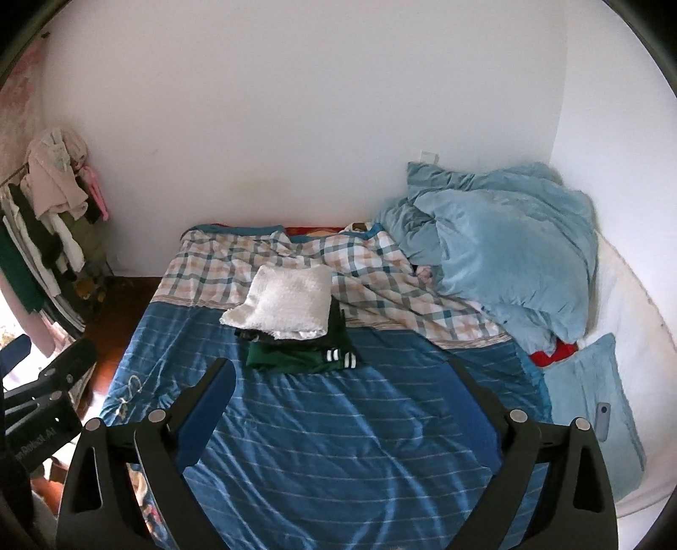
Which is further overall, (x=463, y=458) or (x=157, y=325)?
(x=157, y=325)

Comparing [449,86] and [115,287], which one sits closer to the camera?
[449,86]

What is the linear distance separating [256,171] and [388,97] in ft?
2.477

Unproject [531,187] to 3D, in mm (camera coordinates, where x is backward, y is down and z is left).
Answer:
(-895, -464, -908)

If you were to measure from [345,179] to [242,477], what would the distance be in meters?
1.328

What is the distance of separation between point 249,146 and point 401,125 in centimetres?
75.2

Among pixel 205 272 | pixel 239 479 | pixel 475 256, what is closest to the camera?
pixel 239 479

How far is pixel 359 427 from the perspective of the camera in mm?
699

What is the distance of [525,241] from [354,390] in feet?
2.564

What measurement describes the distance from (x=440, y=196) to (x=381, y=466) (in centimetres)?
106.7

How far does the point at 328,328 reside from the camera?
0.815 meters

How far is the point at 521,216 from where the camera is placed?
791 mm

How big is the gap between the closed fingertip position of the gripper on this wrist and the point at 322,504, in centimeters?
67.6

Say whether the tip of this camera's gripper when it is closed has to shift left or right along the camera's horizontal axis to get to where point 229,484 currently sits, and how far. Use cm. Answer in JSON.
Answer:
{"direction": "left", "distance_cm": 29.9}

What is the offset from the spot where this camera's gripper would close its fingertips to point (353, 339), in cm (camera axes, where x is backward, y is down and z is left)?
(-79.2, 15.0, -6.1)

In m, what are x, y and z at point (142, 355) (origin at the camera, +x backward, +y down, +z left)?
(-0.799, 0.268, 0.761)

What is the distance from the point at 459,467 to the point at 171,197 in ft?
6.187

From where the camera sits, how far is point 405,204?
120.6 cm

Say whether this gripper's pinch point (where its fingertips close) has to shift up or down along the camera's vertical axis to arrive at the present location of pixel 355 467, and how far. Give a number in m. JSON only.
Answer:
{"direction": "down", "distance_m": 0.469}

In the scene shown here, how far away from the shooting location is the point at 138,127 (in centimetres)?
94.8

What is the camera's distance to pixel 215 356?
2.797ft

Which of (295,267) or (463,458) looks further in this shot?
(295,267)

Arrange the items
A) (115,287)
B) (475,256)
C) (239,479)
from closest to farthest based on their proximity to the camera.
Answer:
1. (239,479)
2. (475,256)
3. (115,287)

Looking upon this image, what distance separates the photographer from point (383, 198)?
1.320 meters

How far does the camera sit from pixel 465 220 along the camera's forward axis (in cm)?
88.2

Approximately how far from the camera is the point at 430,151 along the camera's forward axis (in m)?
1.120

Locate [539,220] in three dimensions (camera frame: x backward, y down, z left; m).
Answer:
(-0.794, -0.273, -0.823)
